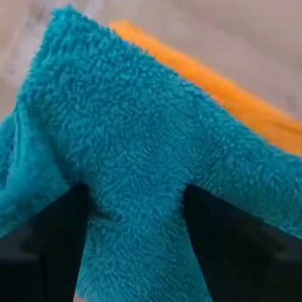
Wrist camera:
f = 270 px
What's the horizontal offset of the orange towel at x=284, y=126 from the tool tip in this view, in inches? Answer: right: 2.8
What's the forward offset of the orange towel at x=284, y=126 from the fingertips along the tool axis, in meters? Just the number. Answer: 0.031
